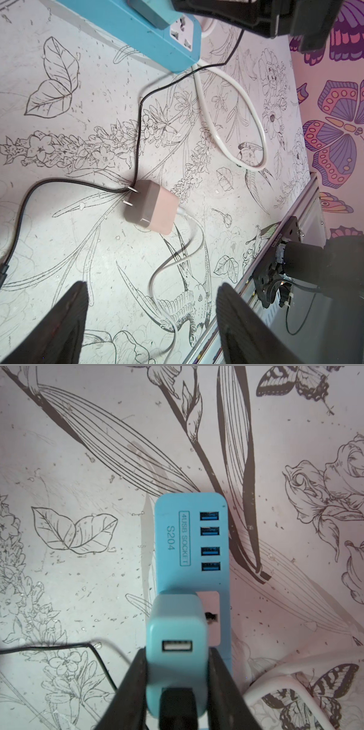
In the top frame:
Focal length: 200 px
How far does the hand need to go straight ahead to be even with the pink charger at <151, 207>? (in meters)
0.096 meters

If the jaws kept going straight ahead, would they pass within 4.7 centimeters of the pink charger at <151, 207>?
yes

